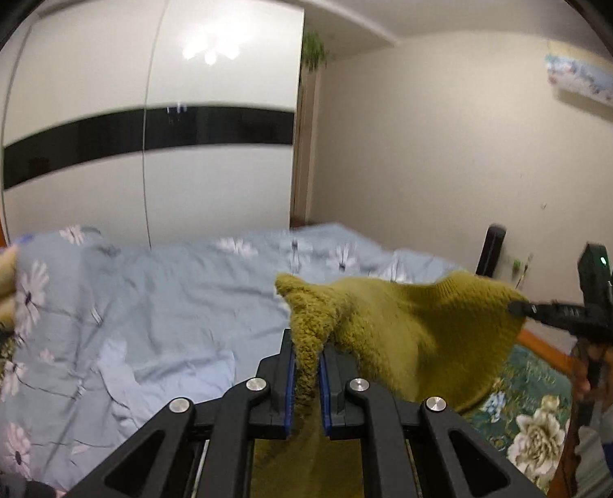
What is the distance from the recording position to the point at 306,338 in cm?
9.8

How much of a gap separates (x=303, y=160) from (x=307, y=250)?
2.232 meters

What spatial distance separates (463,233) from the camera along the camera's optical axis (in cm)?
174.5

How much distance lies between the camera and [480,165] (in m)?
1.512

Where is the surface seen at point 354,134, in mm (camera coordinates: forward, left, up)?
(2446, -509, 1225)

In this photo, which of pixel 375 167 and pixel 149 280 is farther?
pixel 375 167

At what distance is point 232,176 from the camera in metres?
1.537

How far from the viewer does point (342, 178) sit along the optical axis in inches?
106.85

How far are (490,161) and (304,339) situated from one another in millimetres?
2059

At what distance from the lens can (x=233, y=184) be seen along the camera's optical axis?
1.558 meters

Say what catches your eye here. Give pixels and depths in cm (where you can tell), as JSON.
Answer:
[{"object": "olive-green knit sweater", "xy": [413, 329]}, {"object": "dark green floral sheet", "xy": [538, 402]}, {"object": "black band", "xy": [152, 134]}, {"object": "light blue floral quilt", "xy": [157, 309], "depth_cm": 70.3}]

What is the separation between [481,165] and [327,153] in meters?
1.759

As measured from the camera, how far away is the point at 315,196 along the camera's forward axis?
3.131 metres

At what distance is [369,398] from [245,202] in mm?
1684

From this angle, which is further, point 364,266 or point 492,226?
point 492,226

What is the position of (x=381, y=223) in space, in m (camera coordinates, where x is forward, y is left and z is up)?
(2.398, -0.742, 0.262)

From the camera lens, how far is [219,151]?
1423 millimetres

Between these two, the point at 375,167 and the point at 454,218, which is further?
the point at 375,167
